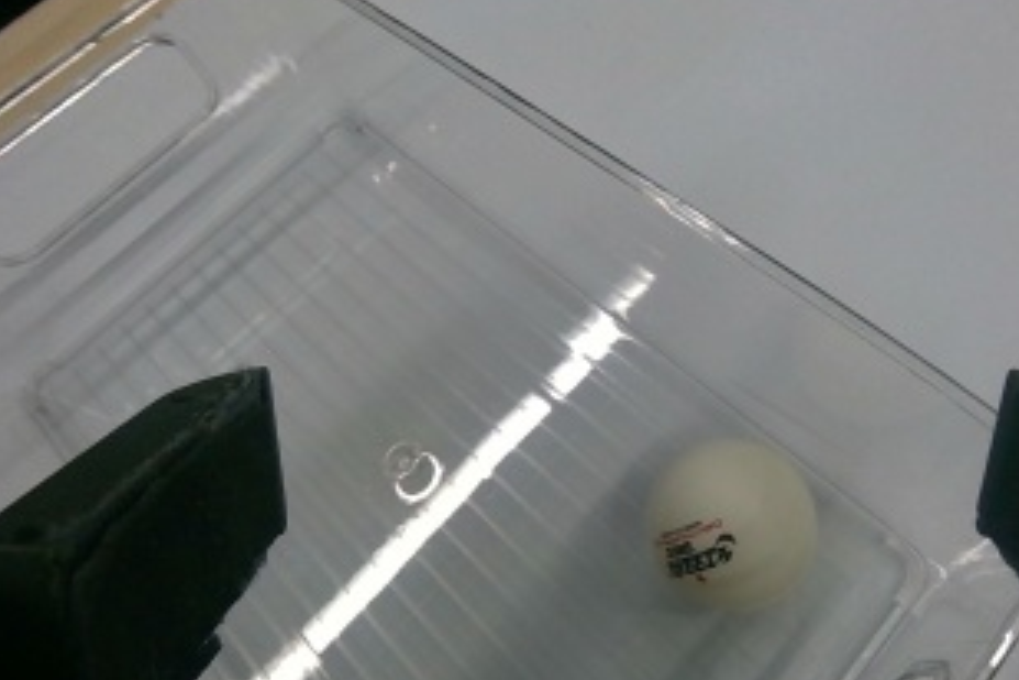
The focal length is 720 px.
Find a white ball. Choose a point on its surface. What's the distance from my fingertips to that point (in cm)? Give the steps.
Where the fingertips would meet: pixel (628, 394), depth ~ 11.4 cm
White ball: pixel (730, 513), depth ~ 15.5 cm
Forward = object depth - fingertip depth = 15.5 - 11.4 = 4.1 cm
Right of the fingertips ~ 2.6 cm
Down from the fingertips ~ 2.9 cm
Distance = sqrt(forward**2 + right**2 + down**2) = sqrt(4.1**2 + 2.6**2 + 2.9**2) = 5.7 cm
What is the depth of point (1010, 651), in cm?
17.7
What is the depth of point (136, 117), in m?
0.301
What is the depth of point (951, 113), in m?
0.243
